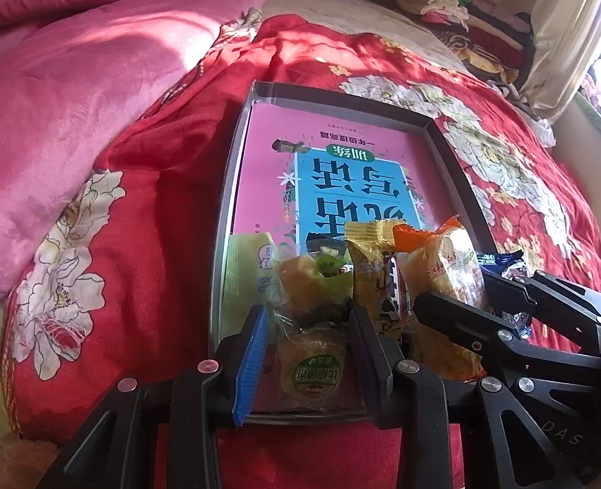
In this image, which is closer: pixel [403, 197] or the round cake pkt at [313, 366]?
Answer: the round cake pkt at [313, 366]
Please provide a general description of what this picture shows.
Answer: Black gripper jaws are positioned over a dark-rimmed tray that holds several packaged items and a pink and blue printed cover, resting on a bed.
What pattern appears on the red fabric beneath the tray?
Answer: The red fabric bears a pattern of large, pale flowers.
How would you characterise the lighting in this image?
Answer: Bright daylight with shadows
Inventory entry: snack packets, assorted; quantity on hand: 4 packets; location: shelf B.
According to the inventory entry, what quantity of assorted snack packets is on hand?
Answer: 4 packets
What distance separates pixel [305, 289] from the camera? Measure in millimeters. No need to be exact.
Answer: 147 mm
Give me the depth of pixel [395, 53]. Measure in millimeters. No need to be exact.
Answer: 490 mm
